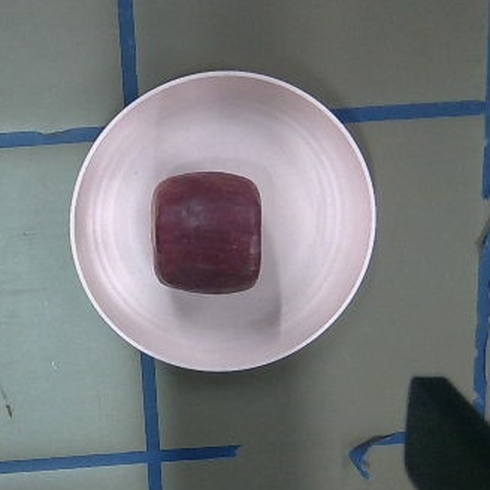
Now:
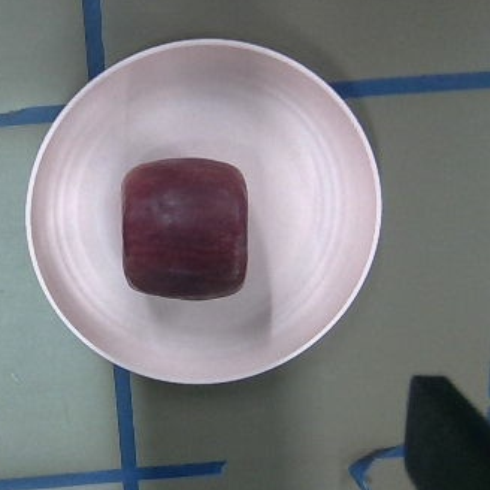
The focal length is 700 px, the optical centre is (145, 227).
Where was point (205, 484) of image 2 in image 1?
[221, 466]
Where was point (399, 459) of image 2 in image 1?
[397, 449]
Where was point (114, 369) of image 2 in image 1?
[142, 359]
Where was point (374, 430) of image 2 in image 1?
[372, 418]
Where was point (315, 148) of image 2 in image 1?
[319, 166]
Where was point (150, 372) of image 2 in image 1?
[175, 360]
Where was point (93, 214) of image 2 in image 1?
[126, 221]
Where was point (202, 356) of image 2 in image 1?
[220, 347]
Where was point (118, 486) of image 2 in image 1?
[143, 466]
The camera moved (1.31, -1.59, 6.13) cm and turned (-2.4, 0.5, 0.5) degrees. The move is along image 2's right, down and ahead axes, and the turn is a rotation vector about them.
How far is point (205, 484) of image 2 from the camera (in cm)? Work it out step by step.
Match in image 1: (221, 466)
Lens distortion: small
Corrected for the turn = (221, 466) rotated by (2.4, -0.5, -0.5) degrees = (216, 433)
Parallax in y = 433 - 484 = -51 px
Pixels from centre = 433 - 227 = 206 px
Depth = (focal length * move down - pixels from centre * move ahead) / parallax = (700 * (-1.59) - 206 * 6.13) / (-51) = (-1113 - 1262.78) / (-51) = -2375.78 / (-51) = 46.6 cm
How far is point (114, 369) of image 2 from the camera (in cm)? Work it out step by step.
Match in image 1: (142, 359)
Lens distortion: small
Corrected for the turn = (142, 359) rotated by (2.4, -0.5, -0.5) degrees = (137, 329)
Parallax in y = 329 - 369 = -40 px
Pixels from centre = 329 - 227 = 102 px
Depth = (focal length * move down - pixels from centre * move ahead) / parallax = (700 * (-1.59) - 102 * 6.13) / (-40) = (-1113 - 625.26) / (-40) = -1738.26 / (-40) = 43.5 cm
